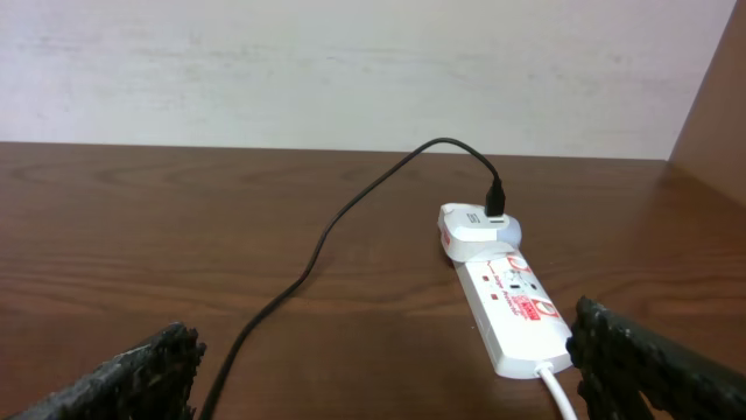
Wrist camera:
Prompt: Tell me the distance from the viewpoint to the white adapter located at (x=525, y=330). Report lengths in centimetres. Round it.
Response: The white adapter located at (x=525, y=330) sits about 28 centimetres away.

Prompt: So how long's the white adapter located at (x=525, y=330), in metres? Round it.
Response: 0.15 metres.

